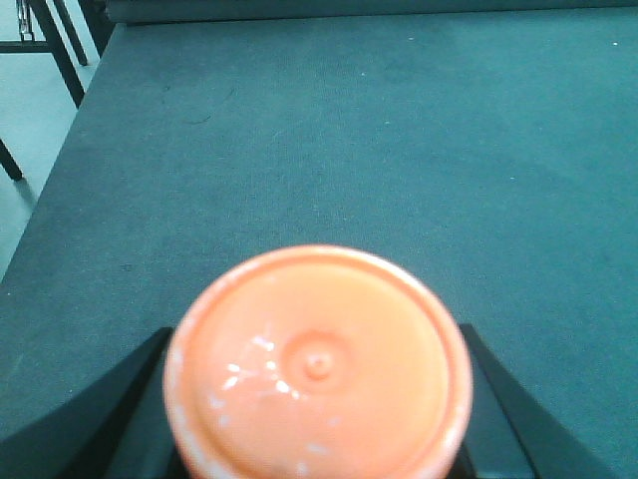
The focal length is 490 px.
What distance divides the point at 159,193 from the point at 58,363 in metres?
0.22

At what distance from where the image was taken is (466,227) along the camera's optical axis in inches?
20.75

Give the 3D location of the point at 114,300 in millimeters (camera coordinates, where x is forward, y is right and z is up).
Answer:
(487, -189, -80)

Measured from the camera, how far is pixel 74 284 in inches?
19.80

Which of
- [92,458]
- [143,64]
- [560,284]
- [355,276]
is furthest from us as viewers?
[143,64]

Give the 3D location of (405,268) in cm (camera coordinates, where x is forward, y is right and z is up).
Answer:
(49.5, 9.8, -5.0)

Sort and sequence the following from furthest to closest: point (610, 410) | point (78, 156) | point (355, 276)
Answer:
point (78, 156), point (610, 410), point (355, 276)

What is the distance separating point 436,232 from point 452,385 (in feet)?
1.50

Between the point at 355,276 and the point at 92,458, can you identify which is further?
the point at 355,276

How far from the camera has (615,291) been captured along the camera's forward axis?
466 millimetres

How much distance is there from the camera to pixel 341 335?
0.09m

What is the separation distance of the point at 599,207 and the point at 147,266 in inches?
19.15

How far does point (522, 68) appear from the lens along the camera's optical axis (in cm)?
72.0

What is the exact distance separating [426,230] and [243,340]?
46.0cm

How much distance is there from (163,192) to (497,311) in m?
0.39

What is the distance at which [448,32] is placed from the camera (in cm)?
79.1

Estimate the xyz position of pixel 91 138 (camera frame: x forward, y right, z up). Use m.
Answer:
(0.661, -0.287, 0.107)

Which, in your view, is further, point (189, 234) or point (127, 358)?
point (189, 234)

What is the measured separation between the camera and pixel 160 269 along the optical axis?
20.02 inches

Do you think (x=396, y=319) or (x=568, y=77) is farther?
(x=568, y=77)

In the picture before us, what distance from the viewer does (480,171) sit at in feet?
1.91

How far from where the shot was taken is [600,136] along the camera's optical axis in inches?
24.19

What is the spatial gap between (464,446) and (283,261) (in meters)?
0.04
